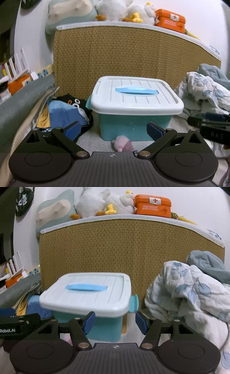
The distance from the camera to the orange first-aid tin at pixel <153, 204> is 40 cm.
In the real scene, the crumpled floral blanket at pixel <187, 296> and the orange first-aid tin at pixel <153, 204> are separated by 49 cm, point to point.
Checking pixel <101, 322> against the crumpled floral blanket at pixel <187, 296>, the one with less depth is the crumpled floral blanket at pixel <187, 296>.
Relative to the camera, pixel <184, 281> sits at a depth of 24 cm.
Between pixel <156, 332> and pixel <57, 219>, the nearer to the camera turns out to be pixel <156, 332>.
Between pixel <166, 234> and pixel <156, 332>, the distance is 50 cm.
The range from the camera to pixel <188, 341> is 5 cm.
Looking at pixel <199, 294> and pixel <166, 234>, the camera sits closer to pixel <199, 294>.
